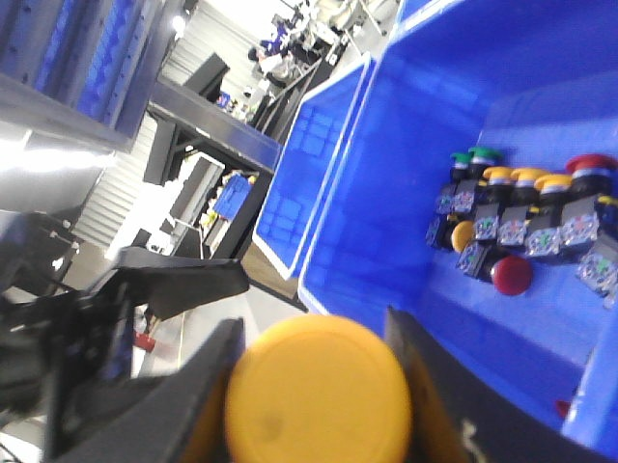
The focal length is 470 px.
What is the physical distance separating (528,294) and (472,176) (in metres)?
0.154

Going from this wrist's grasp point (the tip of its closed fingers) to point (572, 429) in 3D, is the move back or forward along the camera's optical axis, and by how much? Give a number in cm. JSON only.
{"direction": "forward", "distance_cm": 6.4}

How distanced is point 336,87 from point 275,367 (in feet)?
2.456

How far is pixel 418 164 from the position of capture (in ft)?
1.941

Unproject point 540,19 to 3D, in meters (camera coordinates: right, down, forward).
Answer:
(0.194, -0.167, 0.398)

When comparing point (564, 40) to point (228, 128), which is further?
point (228, 128)

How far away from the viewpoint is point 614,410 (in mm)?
173

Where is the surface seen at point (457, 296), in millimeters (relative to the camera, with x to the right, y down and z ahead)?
(171, 86, 540)

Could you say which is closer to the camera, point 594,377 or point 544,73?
point 594,377

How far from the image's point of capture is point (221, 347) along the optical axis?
0.312 ft

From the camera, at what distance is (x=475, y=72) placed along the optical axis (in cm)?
54.5

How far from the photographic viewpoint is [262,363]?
98mm

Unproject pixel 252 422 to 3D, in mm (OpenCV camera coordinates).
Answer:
(-10, 39, 92)

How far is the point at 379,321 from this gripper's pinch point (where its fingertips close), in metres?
0.435

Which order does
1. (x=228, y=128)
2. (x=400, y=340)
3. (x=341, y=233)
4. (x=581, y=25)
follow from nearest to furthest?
(x=400, y=340) → (x=581, y=25) → (x=341, y=233) → (x=228, y=128)

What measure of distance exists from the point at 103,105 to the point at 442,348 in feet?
2.949

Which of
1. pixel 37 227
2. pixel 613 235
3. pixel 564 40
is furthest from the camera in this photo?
pixel 564 40

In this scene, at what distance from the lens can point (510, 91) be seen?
56.0cm

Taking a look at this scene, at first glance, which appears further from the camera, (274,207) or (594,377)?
(274,207)

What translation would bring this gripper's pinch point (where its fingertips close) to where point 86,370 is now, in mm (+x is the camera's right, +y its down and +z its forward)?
(-116, 45, 130)

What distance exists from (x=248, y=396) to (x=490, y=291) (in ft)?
1.475

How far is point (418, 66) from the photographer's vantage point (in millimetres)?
570

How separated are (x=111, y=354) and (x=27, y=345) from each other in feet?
0.134

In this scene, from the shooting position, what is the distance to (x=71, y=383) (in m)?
0.234

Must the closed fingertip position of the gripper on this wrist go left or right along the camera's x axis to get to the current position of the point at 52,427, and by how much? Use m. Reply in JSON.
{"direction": "left", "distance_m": 0.112}

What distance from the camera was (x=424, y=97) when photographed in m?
0.585

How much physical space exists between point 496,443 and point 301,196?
97.1 centimetres
